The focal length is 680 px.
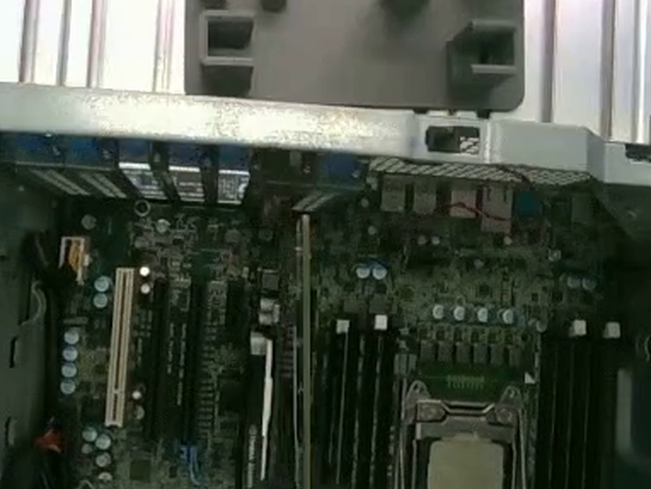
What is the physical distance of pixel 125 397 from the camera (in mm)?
355

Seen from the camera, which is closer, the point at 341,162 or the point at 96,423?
the point at 341,162

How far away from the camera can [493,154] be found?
0.816ft

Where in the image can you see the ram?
(305, 367)

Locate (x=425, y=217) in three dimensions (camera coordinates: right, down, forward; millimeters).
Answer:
(56, -16, 396)

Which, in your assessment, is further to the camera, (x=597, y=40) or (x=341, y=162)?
(x=597, y=40)

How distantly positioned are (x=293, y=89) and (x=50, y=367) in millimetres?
212

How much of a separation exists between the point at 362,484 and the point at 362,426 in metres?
0.033

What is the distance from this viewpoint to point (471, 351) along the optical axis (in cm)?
39.6

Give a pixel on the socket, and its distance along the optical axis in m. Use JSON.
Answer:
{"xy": [467, 474], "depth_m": 0.388}

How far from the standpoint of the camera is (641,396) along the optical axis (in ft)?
1.307

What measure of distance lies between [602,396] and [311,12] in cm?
28.5

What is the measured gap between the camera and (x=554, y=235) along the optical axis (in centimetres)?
41.2

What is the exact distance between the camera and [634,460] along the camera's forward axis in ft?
1.301

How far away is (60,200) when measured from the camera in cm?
35.9

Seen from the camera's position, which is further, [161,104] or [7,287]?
[7,287]

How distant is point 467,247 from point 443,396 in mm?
87

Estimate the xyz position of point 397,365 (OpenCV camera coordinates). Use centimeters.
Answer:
(4.1, 6.9, 39.2)

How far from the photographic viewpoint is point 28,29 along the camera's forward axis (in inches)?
15.20
